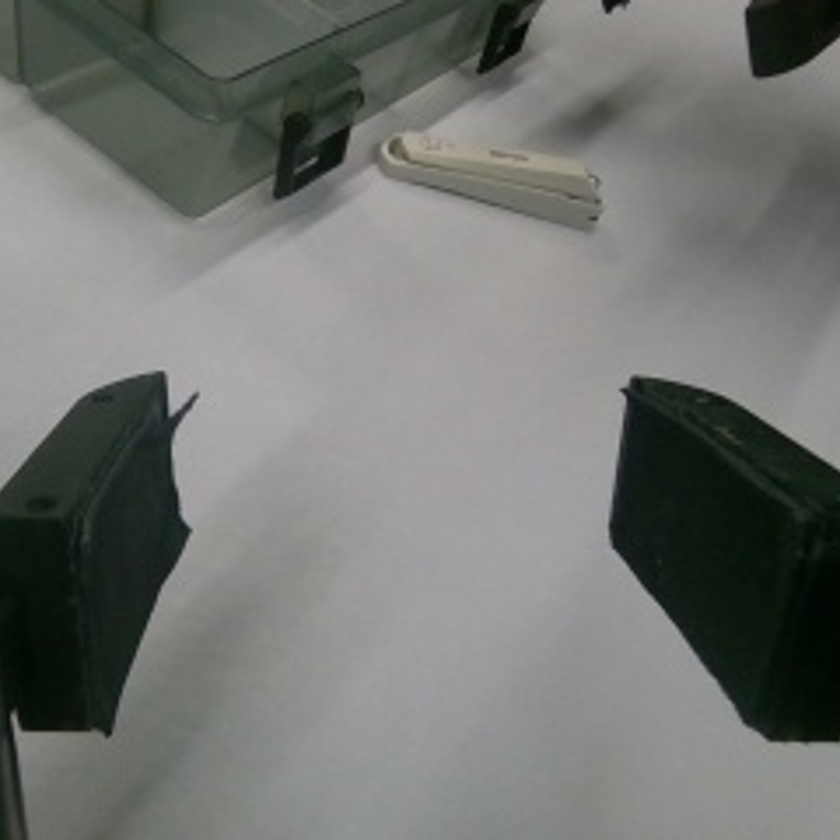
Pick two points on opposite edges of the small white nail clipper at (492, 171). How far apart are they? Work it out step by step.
Real size ≈ 6.9 cm
Edges: (388, 142), (600, 201)
Size in pixels = √((600 − 388)² + (201 − 142)²) = 220 px
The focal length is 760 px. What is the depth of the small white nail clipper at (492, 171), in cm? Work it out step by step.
Depth = focal length × real size ÷ size in pixels = 760 × 6.9 ÷ 220 = 23.8 cm
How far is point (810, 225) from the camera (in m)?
0.286
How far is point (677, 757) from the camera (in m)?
0.154
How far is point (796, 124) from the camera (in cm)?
33.0
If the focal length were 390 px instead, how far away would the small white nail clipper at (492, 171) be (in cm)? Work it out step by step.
Depth = focal length × real size ÷ size in pixels = 390 × 6.9 ÷ 220 = 12.2 cm
